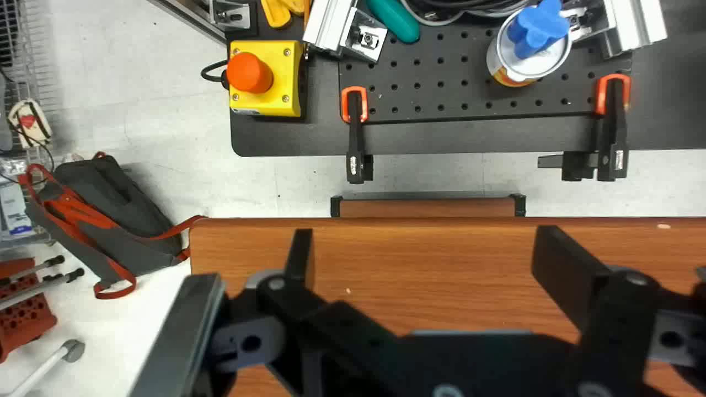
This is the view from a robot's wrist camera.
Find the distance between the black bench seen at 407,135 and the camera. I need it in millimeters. I'd estimate 475 millimetres.
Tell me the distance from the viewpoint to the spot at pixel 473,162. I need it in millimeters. Maybe 1092 millimetres.
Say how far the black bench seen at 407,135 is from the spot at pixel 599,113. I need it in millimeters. Close to 199 millimetres.
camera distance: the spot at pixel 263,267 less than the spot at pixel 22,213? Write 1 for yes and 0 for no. 1
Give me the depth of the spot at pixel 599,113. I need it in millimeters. I'd say 420 millimetres.
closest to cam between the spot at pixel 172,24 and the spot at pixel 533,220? That would be the spot at pixel 533,220.
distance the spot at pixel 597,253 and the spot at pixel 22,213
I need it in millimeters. Approximately 1414 millimetres.
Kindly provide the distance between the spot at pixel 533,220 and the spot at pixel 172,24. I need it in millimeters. It comes to 1166 millimetres.
